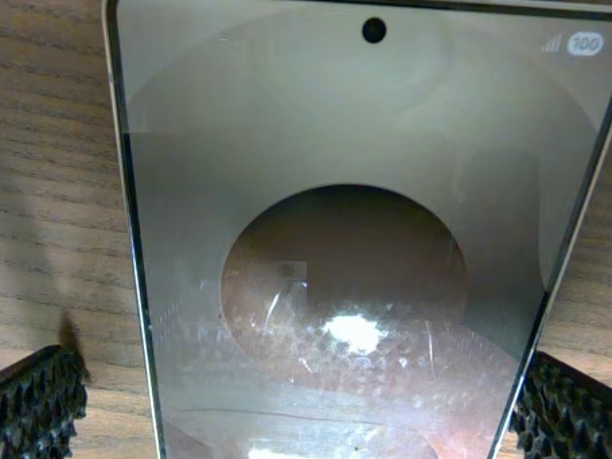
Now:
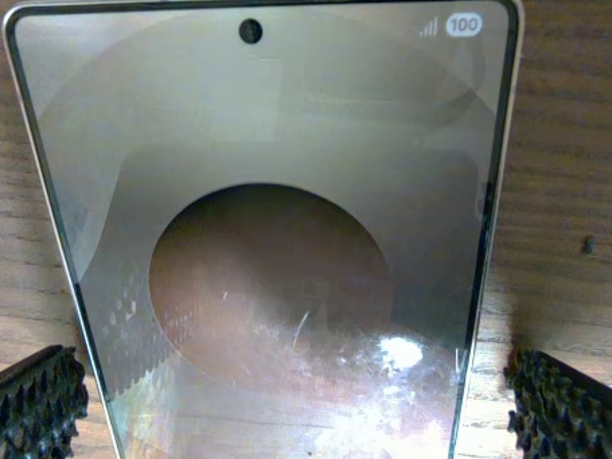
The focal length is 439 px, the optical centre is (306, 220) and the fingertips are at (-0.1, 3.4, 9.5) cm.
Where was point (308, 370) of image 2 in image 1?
[370, 369]
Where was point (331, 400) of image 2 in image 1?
[387, 398]
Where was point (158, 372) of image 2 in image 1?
[212, 367]
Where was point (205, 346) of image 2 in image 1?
[268, 342]
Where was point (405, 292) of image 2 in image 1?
[479, 298]
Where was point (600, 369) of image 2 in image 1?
out of view
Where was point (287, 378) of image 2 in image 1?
[346, 377]
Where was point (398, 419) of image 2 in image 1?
[449, 417]
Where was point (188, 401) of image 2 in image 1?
[242, 395]
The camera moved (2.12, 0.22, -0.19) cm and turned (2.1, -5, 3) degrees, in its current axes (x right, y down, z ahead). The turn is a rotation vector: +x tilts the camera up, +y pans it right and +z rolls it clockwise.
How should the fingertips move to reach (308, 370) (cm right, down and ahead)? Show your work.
In image 1: (370, 369)
Lens distortion: small
Without the rotation = (370, 369) rotated by (-2.1, 5, -3) degrees = (419, 385)
Shift in x = 419 - 308 = 111 px
Pixels from centre = 419 - 306 = 113 px
Depth = (focal length * move right - pixels from centre * move ahead) / shift = (439 * 2.12 - 113 * (-0.19)) / 111 = (930.68 - (-21.47)) / 111 = 952.15 / 111 = 8.6 cm
Right of the camera = (x - centre x) * depth / focal length = (308 - 306) * 8.6 / 439 = 0.0 cm
Down from the camera = (y - centre y) * depth / focal length = (370 - 220) * 8.6 / 439 = 2.9 cm
Offset = (right, down, depth) - fingertips = (0.0, 2.9, 8.6) - (-0.1, 3.4, 9.5) = (0.1, -0.5, -0.9) cm
Would closing now pinch that exact spot? yes
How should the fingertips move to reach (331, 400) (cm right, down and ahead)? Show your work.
In image 1: (387, 398)
Lens distortion: small
Without the rotation = (387, 398) rotated by (-2.1, 5, -3) degrees = (439, 415)
Shift in x = 439 - 331 = 108 px
Pixels from centre = 439 - 306 = 133 px
Depth = (focal length * move right - pixels from centre * move ahead) / shift = (439 * 2.12 - 133 * (-0.19)) / 108 = (930.68 - (-25.27)) / 108 = 955.95 / 108 = 8.9 cm
Right of the camera = (x - centre x) * depth / focal length = (331 - 306) * 8.9 / 439 = 0.5 cm
Down from the camera = (y - centre y) * depth / focal length = (400 - 220) * 8.9 / 439 = 3.6 cm
Offset = (right, down, depth) - fingertips = (0.5, 3.6, 8.9) - (-0.1, 3.4, 9.5) = (0.6, 0.2, -0.6) cm
Would closing now pinch that exact spot? yes
